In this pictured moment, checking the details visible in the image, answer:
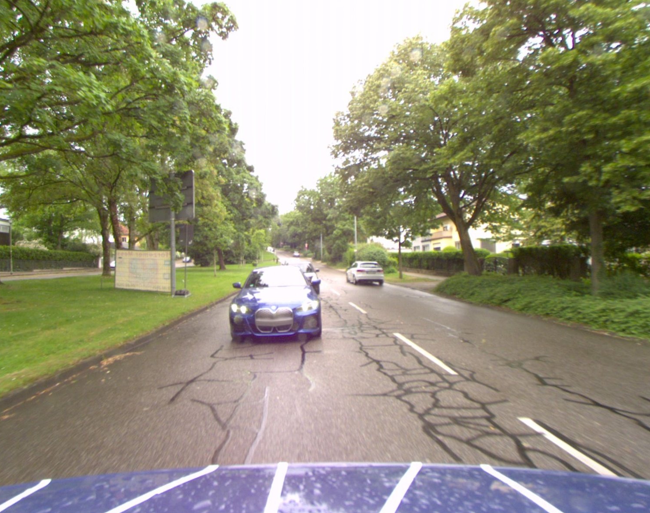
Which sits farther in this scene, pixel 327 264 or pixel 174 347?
pixel 327 264

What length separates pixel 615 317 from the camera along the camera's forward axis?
9.38m

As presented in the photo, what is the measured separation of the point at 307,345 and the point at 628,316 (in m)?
6.81

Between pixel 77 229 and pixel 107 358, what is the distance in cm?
6684

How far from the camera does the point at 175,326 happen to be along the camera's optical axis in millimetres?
10009

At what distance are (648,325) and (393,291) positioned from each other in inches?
480

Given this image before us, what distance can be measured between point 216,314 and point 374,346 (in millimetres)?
6866

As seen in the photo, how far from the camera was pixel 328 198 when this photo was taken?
6394cm

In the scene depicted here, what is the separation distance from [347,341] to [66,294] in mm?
12589

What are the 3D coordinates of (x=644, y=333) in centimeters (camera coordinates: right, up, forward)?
(624, -154, 855)

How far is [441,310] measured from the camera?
44.0ft

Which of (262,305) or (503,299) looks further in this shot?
(503,299)

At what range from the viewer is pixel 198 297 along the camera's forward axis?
16.0 metres

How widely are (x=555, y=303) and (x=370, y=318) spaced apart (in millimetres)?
5032

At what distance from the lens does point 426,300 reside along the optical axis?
16.1 metres

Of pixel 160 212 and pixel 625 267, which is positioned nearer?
pixel 160 212

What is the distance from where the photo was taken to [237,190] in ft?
125

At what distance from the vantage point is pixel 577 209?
17.0 metres

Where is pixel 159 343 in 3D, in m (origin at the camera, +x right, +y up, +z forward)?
(-3.75, -1.96, 8.47)

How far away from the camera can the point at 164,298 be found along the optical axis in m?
15.1

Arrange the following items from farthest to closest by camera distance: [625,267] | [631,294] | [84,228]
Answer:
1. [84,228]
2. [625,267]
3. [631,294]

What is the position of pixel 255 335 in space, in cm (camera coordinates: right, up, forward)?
(-133, -147, 721)

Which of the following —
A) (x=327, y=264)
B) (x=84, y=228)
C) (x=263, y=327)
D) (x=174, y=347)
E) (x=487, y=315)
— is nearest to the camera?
(x=263, y=327)
